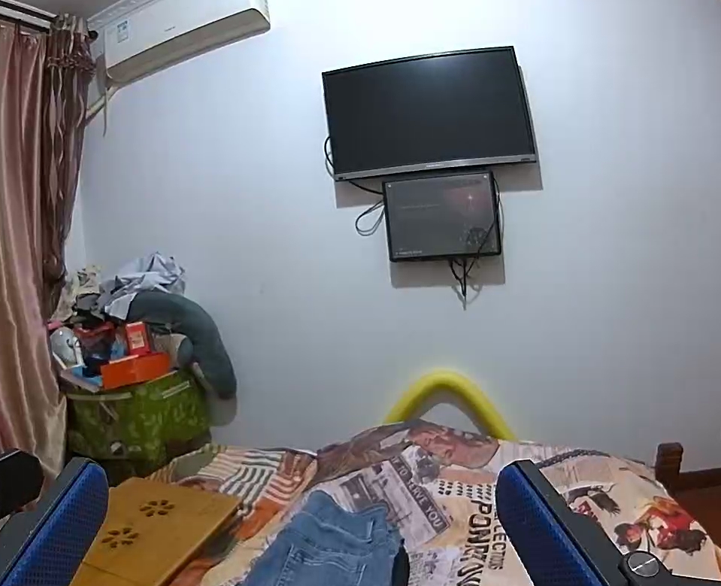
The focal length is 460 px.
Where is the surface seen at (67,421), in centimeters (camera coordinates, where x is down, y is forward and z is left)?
(50.0, 154.2, 116.5)

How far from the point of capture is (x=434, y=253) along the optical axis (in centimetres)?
158.2

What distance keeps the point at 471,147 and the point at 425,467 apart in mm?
1098

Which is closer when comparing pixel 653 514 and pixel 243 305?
pixel 653 514

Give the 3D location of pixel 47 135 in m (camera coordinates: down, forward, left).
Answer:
(-0.780, 1.723, 1.415)

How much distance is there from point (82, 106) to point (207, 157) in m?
0.81

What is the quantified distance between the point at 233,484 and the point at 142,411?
24.72 inches

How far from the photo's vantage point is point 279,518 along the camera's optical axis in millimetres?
826

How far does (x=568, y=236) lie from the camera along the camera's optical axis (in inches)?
59.98

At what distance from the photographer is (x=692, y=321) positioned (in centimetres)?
142.0

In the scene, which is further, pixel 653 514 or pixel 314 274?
pixel 314 274

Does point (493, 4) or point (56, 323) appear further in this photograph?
point (56, 323)

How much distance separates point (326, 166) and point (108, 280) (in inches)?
46.05

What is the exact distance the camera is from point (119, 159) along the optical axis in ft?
6.42

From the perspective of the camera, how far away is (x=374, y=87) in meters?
1.58

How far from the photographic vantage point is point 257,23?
1683 millimetres

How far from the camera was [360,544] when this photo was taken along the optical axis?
0.63 m

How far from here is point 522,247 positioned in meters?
1.57

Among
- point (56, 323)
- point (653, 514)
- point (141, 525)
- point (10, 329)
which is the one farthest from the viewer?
point (56, 323)

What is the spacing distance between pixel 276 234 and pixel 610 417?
1.47 meters

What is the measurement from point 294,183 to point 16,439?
1.48m

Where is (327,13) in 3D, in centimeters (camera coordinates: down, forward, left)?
(-114.1, 165.2, 9.7)

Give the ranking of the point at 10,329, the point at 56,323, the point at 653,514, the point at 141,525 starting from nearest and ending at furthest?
the point at 653,514
the point at 141,525
the point at 10,329
the point at 56,323
